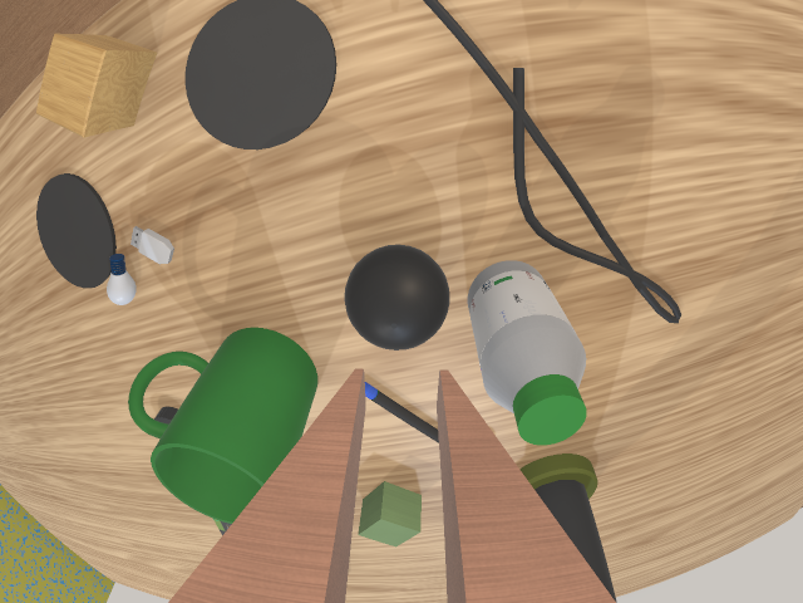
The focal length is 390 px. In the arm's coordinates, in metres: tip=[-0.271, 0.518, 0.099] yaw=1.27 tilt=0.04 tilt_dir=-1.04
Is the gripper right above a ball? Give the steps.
Ball: at (397, 297)
Spot straight below the gripper: (407, 294)
Error right in the image ≈ -0.005 m
Error up in the image ≈ -0.001 m
Image right, in the arm's axes = (cos(yaw), sin(yaw)) = (cos(1.27), sin(1.27)) = (0.296, 0.955)
Image up, in the arm's axes = (-sin(yaw), cos(yaw)) = (-0.955, 0.296)
Move = error right · image right + error up · image up = -0.005 · (0.296, 0.955) + (-0.001) · (-0.955, 0.296) = (-0.001, -0.005) m
Goal = tip + move = (-0.271, 0.518) + (-0.001, -0.005) = (-0.272, 0.513) m
Distance to move = √((-0.001)² + (-0.005)²) = 0.005 m
Lined up (within 0.02 m)? 0.005 < 0.02, so yes
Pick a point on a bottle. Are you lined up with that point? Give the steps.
Bottle: at (527, 352)
Spot straight below the gripper: (407, 294)
Error right in the image ≈ 0.053 m
Error up in the image ≈ -0.011 m
Image right, in the arm's axes = (cos(yaw), sin(yaw)) = (cos(1.27), sin(1.27)) = (0.296, 0.955)
Image up, in the arm's axes = (-sin(yaw), cos(yaw)) = (-0.955, 0.296)
Move = error right · image right + error up · image up = 0.053 · (0.296, 0.955) + (-0.011) · (-0.955, 0.296) = (0.026, 0.047) m
Goal = tip + move = (-0.271, 0.518) + (0.026, 0.047) = (-0.245, 0.565) m
Distance to move = √(0.026² + 0.047²) = 0.054 m
Lined up (within 0.02 m)? 0.054 ≥ 0.02, so no
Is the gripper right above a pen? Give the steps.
Pen: at (400, 412)
Spot straight below the gripper: (407, 294)
Error right in the image ≈ -0.005 m
Error up in the image ≈ -0.123 m
Image right, in the arm's axes = (cos(yaw), sin(yaw)) = (cos(1.27), sin(1.27)) = (0.296, 0.955)
Image up, in the arm's axes = (-sin(yaw), cos(yaw)) = (-0.955, 0.296)
Move = error right · image right + error up · image up = -0.005 · (0.296, 0.955) + (-0.123) · (-0.955, 0.296) = (0.116, -0.041) m
Goal = tip + move = (-0.271, 0.518) + (0.116, -0.041) = (-0.155, 0.477) m
Distance to move = √(0.116² + (-0.041)²) = 0.123 m
Lined up (within 0.02 m)? 0.123 ≥ 0.02, so no
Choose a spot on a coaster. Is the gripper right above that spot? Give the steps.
Coaster: at (260, 72)
Spot straight below the gripper: (407, 294)
Error right in the image ≈ -0.081 m
Error up in the image ≈ 0.108 m
Image right, in the arm's axes = (cos(yaw), sin(yaw)) = (cos(1.27), sin(1.27)) = (0.296, 0.955)
Image up, in the arm's axes = (-sin(yaw), cos(yaw)) = (-0.955, 0.296)
Move = error right · image right + error up · image up = -0.081 · (0.296, 0.955) + 0.108 · (-0.955, 0.296) = (-0.127, -0.045) m
Goal = tip + move = (-0.271, 0.518) + (-0.127, -0.045) = (-0.398, 0.473) m
Distance to move = √((-0.127)² + (-0.045)²) = 0.135 m
Lined up (within 0.02 m)? 0.135 ≥ 0.02, so no
